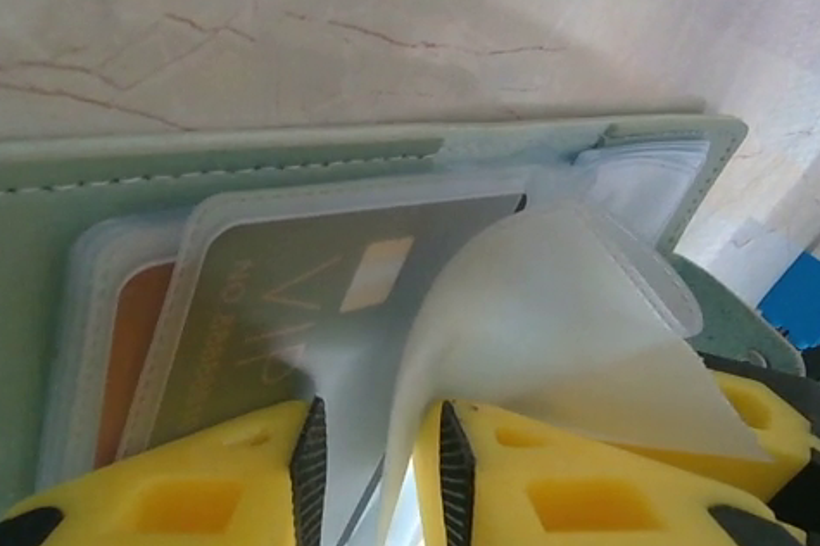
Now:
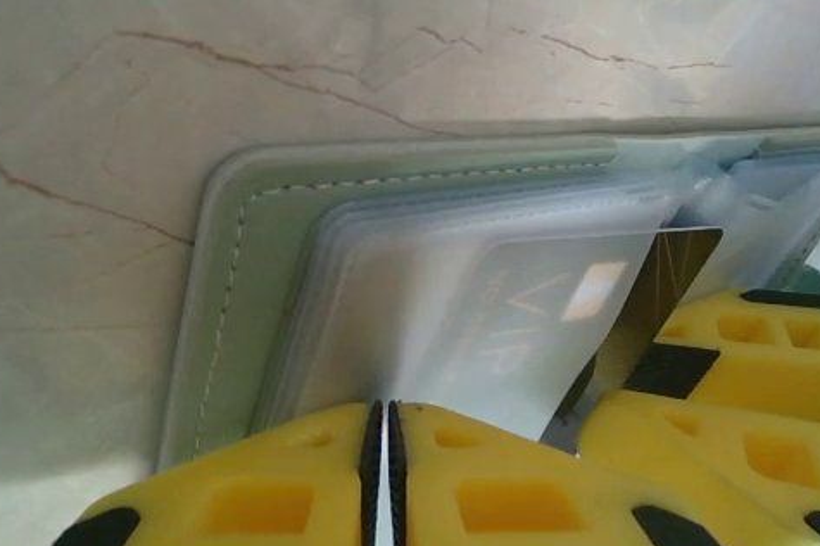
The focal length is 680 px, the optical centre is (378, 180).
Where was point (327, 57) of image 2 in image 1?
[47, 53]
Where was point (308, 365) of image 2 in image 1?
[91, 404]
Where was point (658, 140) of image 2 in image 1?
[493, 130]
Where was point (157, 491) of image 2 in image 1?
on the gripper
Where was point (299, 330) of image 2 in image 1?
[73, 366]
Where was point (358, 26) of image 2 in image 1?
[81, 16]
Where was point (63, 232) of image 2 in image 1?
out of view
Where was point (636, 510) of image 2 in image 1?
on the gripper
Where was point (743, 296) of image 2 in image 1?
hidden
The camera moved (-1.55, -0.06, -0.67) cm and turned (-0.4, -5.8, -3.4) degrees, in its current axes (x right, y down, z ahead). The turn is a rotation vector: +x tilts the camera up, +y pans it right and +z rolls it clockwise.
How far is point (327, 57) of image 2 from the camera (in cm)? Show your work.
Same point in image 1: (47, 53)
Lens distortion: small
Corrected for the turn = (47, 53) rotated by (0.4, 5.8, 3.4) degrees = (136, 37)
Parallax in x = 136 - 327 = -191 px
Pixels from centre = 136 - 378 = -242 px
Depth = (focal length * move right - pixels from centre * move ahead) / parallax = (680 * (-1.55) - (-242) * (-0.67)) / (-191) = (-1054 - 162.14) / (-191) = -1216.14 / (-191) = 6.4 cm
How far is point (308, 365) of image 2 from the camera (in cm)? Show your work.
Same point in image 1: (91, 404)
Lens distortion: small
Corrected for the turn = (91, 404) rotated by (0.4, 5.8, 3.4) degrees = (158, 376)
Parallax in x = 158 - 308 = -150 px
Pixels from centre = 158 - 378 = -220 px
Depth = (focal length * move right - pixels from centre * move ahead) / parallax = (680 * (-1.55) - (-220) * (-0.67)) / (-150) = (-1054 - 147.4) / (-150) = -1201.4 / (-150) = 8.0 cm
